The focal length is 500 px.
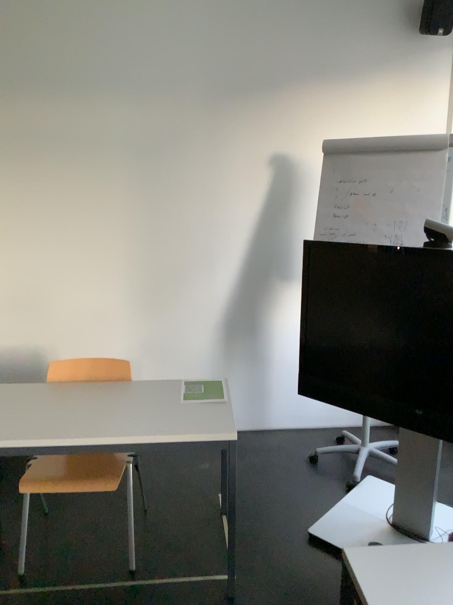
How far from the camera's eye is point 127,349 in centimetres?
332

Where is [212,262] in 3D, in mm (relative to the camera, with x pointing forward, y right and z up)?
(3281, -86, 219)

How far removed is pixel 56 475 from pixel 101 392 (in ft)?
1.33

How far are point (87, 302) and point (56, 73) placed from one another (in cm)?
138

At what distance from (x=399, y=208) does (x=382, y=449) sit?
147 centimetres

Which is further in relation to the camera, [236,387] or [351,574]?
[236,387]

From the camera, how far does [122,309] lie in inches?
129

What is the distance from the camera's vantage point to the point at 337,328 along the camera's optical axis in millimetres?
2508

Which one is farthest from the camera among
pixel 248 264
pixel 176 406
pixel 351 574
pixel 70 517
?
pixel 248 264

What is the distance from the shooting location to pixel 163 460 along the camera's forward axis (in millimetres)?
3117

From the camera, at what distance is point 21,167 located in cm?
303

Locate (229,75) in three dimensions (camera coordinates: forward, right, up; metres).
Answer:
(3.07, 0.02, 1.34)

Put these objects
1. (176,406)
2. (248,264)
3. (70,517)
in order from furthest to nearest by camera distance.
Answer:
(248,264) > (70,517) > (176,406)

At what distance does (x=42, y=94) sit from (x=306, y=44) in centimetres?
162

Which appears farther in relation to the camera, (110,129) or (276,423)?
(276,423)

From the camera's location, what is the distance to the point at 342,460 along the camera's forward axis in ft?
10.0

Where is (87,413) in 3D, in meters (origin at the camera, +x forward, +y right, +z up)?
(2.09, -0.57, -0.49)

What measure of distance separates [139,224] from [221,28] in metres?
1.28

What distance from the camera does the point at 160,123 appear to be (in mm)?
3076

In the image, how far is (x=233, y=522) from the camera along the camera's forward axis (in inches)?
81.9

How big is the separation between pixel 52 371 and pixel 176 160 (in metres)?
1.46

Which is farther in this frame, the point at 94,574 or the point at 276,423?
the point at 276,423

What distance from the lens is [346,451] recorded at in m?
3.13
